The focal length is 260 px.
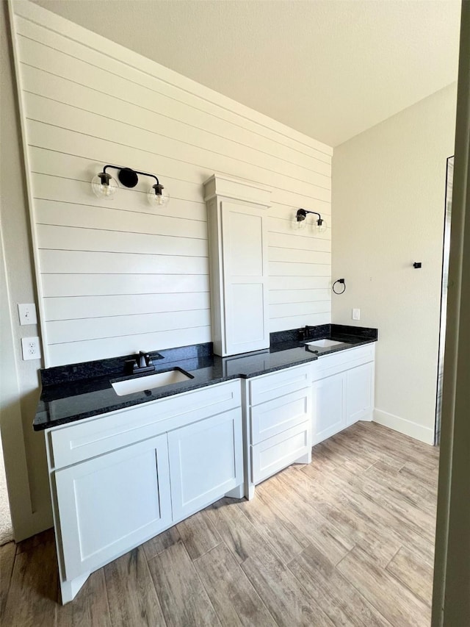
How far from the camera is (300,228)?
279 centimetres

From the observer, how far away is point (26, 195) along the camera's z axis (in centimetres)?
151

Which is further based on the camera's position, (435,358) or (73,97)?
(435,358)

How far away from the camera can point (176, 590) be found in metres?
1.30

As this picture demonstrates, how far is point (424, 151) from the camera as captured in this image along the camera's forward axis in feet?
7.49

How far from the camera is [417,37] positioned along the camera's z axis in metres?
1.71

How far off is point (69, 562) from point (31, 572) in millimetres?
409

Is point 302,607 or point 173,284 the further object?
point 173,284

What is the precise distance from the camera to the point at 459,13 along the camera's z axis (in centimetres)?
164

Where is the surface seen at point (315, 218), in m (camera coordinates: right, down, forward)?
(0.89, -1.05, 2.91)

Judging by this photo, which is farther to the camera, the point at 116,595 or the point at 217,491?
the point at 217,491

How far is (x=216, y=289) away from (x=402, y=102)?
231 centimetres

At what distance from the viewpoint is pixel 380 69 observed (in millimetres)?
1947

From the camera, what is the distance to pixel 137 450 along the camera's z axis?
139 cm

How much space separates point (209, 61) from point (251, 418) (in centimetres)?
251

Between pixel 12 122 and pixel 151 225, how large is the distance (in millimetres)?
887

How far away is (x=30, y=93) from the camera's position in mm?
1507

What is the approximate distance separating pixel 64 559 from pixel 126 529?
0.27 m

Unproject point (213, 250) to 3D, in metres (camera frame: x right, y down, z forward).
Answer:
(-0.18, -0.51, 2.13)

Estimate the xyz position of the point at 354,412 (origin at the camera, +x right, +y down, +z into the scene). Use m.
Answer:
(1.18, 0.98, 2.58)

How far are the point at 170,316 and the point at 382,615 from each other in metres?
1.98

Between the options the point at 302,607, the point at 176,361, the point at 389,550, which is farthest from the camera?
the point at 176,361

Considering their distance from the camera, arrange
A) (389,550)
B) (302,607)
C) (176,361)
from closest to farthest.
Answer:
(302,607) < (389,550) < (176,361)
